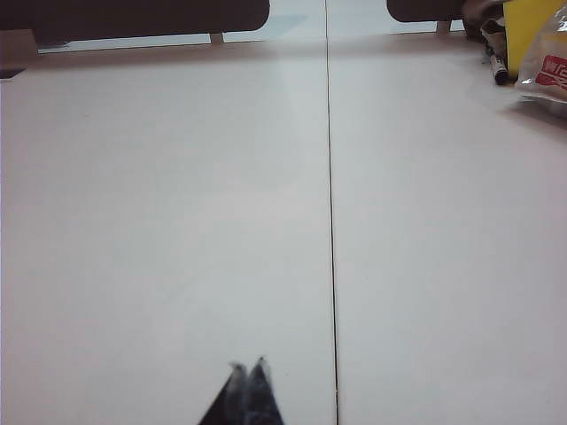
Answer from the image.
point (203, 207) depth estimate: 0.344 meters.
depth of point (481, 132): 0.417 meters.
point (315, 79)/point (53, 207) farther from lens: Point (315, 79).
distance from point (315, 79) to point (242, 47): 0.218 meters.
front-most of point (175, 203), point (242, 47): Point (175, 203).
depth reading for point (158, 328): 0.247 meters.
